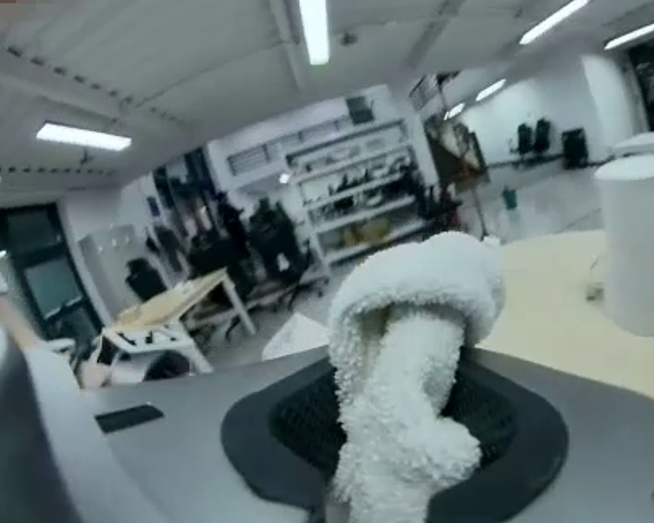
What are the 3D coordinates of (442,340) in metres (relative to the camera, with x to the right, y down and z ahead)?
(0.036, 0.027, 0.073)

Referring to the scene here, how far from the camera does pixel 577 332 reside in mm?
253

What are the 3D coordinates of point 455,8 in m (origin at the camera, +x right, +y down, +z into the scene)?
(1.121, -2.548, 1.442)

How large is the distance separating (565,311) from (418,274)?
44.4 centimetres

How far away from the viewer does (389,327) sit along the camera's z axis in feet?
0.26

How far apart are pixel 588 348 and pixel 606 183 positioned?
0.24 metres

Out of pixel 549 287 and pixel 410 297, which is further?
pixel 549 287

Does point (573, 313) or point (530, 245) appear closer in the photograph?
point (573, 313)

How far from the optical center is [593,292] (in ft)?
0.91

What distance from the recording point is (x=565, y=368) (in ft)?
0.74

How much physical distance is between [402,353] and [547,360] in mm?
357

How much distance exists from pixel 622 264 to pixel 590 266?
222mm

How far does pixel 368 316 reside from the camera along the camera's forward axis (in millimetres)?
83

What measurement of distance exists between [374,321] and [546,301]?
0.47m

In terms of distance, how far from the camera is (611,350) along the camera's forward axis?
0.19 meters

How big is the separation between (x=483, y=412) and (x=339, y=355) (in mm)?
51

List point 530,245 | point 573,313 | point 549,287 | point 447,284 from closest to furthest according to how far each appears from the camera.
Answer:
1. point 447,284
2. point 573,313
3. point 549,287
4. point 530,245

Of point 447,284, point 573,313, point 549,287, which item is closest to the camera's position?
point 447,284

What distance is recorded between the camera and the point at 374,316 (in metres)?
0.08

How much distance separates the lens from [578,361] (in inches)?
8.61

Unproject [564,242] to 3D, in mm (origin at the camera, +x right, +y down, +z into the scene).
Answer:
(619, -28, 455)

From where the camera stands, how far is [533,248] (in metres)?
0.52
